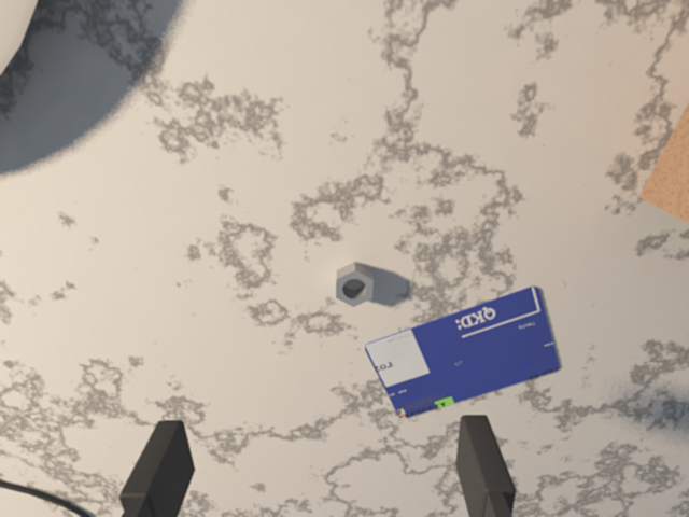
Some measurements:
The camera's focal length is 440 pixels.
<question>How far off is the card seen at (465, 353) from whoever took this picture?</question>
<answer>21.6 cm.</answer>
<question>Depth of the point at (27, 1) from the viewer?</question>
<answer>13.3 cm.</answer>
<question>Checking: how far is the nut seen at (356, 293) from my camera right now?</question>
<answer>19.6 cm.</answer>
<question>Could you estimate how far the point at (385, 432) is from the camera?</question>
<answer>24.0 cm.</answer>
